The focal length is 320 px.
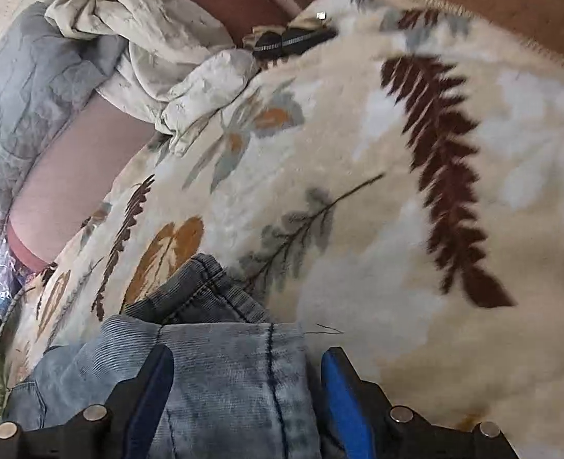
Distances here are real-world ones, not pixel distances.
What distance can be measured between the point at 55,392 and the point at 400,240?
0.389 metres

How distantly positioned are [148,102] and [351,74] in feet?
1.115

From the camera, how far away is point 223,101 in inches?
15.38

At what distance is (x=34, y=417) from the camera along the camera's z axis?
0.865 ft

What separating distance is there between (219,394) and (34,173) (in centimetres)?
65.0

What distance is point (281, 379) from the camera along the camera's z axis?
0.112 metres

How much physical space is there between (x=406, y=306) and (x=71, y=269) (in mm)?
585

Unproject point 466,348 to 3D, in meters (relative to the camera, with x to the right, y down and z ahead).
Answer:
(0.082, 0.048, 0.114)

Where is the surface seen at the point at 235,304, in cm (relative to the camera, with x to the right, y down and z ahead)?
(-2.6, 4.3, 17.7)

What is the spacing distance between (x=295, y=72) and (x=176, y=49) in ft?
0.644

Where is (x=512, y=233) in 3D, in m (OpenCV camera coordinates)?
(0.111, -0.002, 0.123)

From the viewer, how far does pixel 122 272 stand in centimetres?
34.7

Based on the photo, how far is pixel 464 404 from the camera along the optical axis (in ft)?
0.329

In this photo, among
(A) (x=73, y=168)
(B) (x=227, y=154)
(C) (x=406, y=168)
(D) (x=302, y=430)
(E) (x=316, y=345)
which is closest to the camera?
(D) (x=302, y=430)

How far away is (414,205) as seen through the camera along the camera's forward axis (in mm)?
170

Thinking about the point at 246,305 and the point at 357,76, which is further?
the point at 357,76

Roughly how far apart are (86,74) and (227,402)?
1.784ft

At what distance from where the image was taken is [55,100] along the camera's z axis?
0.413 meters

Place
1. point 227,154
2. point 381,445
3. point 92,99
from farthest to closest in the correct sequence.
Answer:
point 92,99 > point 227,154 > point 381,445

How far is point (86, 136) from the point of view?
0.486 m

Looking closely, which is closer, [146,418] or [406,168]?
[146,418]

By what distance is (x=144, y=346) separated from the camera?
0.133m

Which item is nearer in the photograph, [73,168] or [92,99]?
[92,99]
